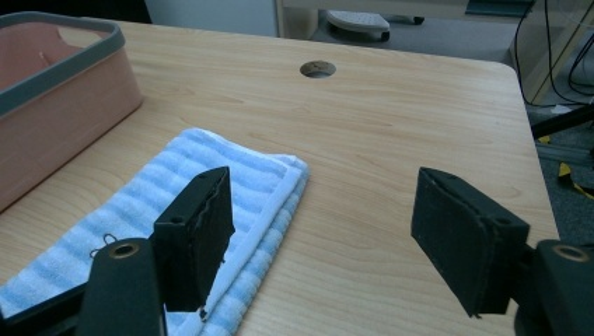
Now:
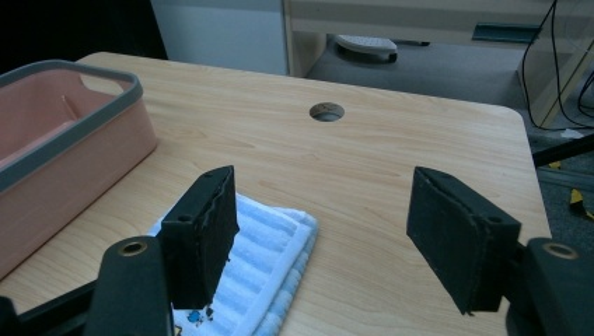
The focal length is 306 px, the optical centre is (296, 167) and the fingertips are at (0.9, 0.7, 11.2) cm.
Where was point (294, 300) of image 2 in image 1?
[285, 240]
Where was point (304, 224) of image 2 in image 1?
[294, 167]
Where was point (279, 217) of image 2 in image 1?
[269, 161]
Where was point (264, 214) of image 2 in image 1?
[253, 159]
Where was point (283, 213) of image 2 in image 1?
[273, 157]
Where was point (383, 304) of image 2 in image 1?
[375, 241]
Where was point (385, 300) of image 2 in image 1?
[378, 237]
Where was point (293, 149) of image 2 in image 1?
[283, 103]
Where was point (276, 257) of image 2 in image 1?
[266, 198]
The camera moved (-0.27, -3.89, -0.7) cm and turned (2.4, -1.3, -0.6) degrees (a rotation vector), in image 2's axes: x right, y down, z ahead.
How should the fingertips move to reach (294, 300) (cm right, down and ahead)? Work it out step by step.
Match in image 1: (285, 240)
Lens distortion: small
Corrected for the turn = (285, 240) rotated by (-2.4, 1.3, 0.6) degrees = (291, 254)
Shift in y = 254 - 300 = -46 px
Pixels from centre = 254 - 167 = 87 px
Depth = (focal length * move down - pixels from centre * move ahead) / shift = (306 * (-3.89) - 87 * (-0.7)) / (-46) = (-1190.34 - (-60.9)) / (-46) = -1129.44 / (-46) = 24.6 cm
Right of the camera = (x - centre x) * depth / focal length = (294 - 296) * 24.6 / 306 = -0.2 cm
Down from the camera = (y - centre y) * depth / focal length = (300 - 167) * 24.6 / 306 = 10.7 cm
Offset = (right, down, depth) - fingertips = (-0.2, 10.7, 24.6) - (0.9, 0.7, 11.2) = (-1.1, 10.0, 13.4) cm
Between the fingers? no
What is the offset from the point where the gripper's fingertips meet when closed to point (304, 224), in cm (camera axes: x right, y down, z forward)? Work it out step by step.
Match in image 1: (294, 167)
Lens distortion: small
Corrected for the turn = (294, 167) rotated by (-2.4, 1.3, 0.6) degrees = (301, 180)
Shift in y = 180 - 224 = -44 px
Pixels from centre = 180 - 167 = 13 px
Depth = (focal length * move down - pixels from centre * move ahead) / shift = (306 * (-3.89) - 13 * (-0.7)) / (-44) = (-1190.34 - (-9.1)) / (-44) = -1181.24 / (-44) = 26.8 cm
Right of the camera = (x - centre x) * depth / focal length = (304 - 296) * 26.8 / 306 = 0.7 cm
Down from the camera = (y - centre y) * depth / focal length = (224 - 167) * 26.8 / 306 = 5.0 cm
Offset = (right, down, depth) - fingertips = (0.7, 5.0, 26.8) - (0.9, 0.7, 11.2) = (-0.2, 4.3, 15.6) cm
Between the fingers? no
